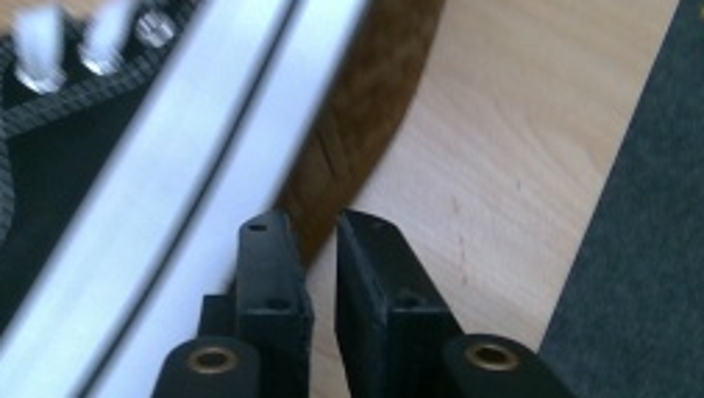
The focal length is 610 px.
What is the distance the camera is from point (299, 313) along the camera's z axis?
7.4cm

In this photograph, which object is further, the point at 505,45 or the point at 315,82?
the point at 505,45

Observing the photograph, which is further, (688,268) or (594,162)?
(688,268)

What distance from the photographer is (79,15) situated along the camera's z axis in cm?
19.4

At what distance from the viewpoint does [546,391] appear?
0.219 feet

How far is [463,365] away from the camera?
70mm

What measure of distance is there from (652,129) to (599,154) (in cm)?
92.3

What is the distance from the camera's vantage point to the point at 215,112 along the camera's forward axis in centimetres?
13.2

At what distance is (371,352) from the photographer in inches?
3.09

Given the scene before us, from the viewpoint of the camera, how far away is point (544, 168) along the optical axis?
21.1cm

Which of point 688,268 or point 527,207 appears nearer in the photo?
point 527,207

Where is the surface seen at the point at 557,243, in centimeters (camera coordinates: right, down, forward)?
(6.4, 1.4, 20.4)

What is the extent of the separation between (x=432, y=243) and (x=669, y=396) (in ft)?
2.920

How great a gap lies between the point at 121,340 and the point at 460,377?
0.076 metres

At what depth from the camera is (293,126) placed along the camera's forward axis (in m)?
0.135

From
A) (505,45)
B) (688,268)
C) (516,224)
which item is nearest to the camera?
(516,224)

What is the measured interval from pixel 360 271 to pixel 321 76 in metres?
0.062

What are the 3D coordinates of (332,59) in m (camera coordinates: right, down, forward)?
(-0.005, -0.031, 0.138)

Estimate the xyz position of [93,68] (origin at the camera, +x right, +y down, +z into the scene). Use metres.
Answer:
(-0.059, -0.030, 0.132)

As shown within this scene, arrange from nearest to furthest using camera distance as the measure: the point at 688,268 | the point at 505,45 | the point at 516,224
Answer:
the point at 516,224 < the point at 505,45 < the point at 688,268

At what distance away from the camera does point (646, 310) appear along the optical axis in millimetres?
950

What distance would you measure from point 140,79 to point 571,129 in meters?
0.148

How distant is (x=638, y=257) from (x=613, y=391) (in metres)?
0.202
